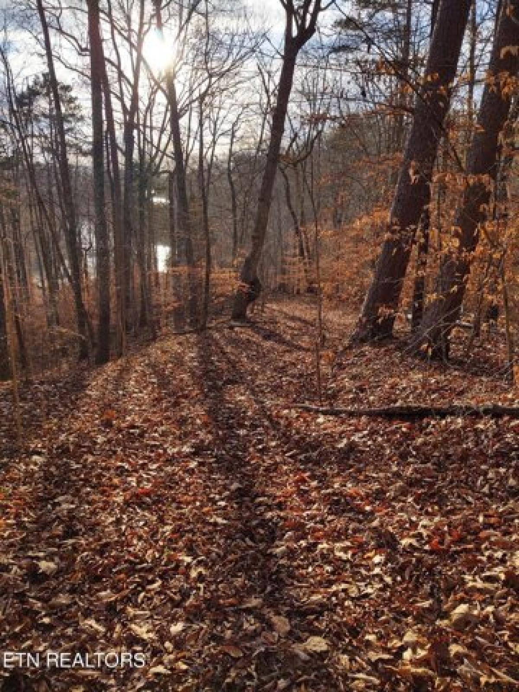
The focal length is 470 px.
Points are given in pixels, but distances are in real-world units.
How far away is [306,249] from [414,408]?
47.3 ft

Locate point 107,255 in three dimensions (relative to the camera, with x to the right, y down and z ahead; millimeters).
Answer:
(-3530, -2110, 10836)

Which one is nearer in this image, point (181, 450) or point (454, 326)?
point (181, 450)

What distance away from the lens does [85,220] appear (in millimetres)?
56438

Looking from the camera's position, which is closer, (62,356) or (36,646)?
(36,646)

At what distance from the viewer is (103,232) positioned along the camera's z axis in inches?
424

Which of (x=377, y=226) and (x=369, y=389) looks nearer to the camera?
(x=369, y=389)

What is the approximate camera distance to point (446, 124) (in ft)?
17.6

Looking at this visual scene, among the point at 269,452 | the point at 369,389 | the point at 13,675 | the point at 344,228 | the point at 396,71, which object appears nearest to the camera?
the point at 13,675

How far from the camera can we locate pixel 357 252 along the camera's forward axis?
15.4 metres

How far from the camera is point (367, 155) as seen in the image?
39.4 ft

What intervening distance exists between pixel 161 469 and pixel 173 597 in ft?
6.36

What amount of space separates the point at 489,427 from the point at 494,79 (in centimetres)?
315

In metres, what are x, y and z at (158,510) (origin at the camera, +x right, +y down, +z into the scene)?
(-0.92, 1.50, 4.26)

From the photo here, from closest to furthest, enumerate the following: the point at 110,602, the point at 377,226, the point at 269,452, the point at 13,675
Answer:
the point at 13,675 < the point at 110,602 < the point at 269,452 < the point at 377,226

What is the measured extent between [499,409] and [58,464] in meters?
4.63

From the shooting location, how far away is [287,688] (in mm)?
2475

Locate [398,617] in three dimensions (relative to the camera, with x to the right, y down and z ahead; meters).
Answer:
(0.86, 1.67, 2.87)

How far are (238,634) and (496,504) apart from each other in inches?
88.7

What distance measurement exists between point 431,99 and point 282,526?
6057 mm

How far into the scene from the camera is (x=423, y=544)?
344 cm

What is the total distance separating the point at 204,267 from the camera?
51.5 feet

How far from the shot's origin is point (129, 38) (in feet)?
49.2
